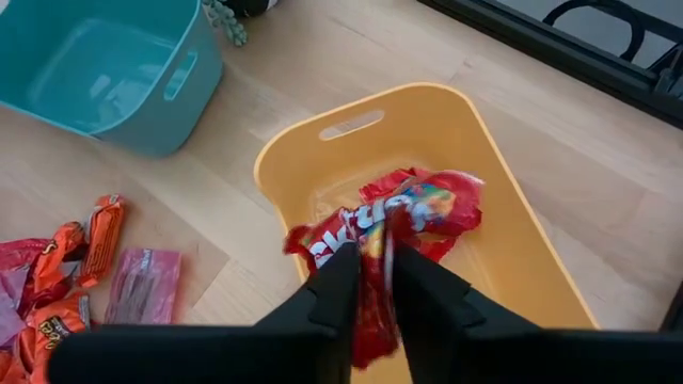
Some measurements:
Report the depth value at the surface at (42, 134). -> Estimated at 0.328 m.
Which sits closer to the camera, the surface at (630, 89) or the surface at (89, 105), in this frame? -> That would be the surface at (630, 89).
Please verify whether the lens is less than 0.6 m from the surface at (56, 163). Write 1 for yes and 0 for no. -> 1
